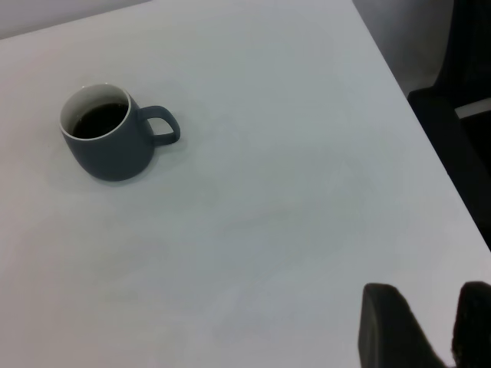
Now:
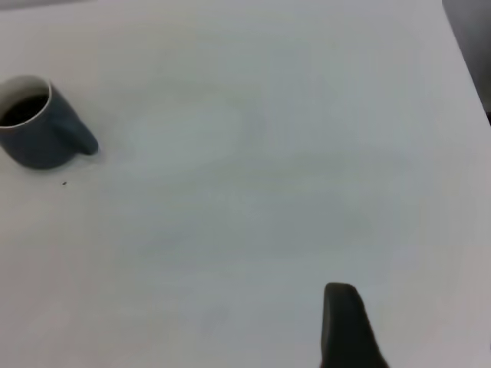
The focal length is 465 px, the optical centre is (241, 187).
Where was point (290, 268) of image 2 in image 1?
[241, 274]
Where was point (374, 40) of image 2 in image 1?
[291, 36]
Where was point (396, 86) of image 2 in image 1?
[318, 78]
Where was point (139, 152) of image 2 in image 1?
[72, 182]
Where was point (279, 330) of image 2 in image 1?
[239, 337]
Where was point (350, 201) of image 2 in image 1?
[290, 197]
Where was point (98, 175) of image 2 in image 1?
[32, 212]
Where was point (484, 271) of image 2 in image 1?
[425, 243]
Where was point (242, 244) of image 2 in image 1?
[190, 259]
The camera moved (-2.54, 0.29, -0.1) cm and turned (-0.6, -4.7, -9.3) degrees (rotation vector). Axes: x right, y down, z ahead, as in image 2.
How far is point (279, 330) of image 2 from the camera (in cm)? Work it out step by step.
In image 1: (239, 337)
Lens distortion: small
Corrected for the turn = (239, 337) rotated by (0.6, 4.7, 9.3) degrees = (253, 333)
Shift in x = 253 - 279 = -26 px
Pixels from centre = 253 - 241 = 12 px
Depth = (focal length · move right - pixels from centre · move ahead) / shift = (465 · (-2.54) - 12 · (-0.1)) / (-26) = (-1181.1 - (-1.2)) / (-26) = -1179.9 / (-26) = 45.4 cm
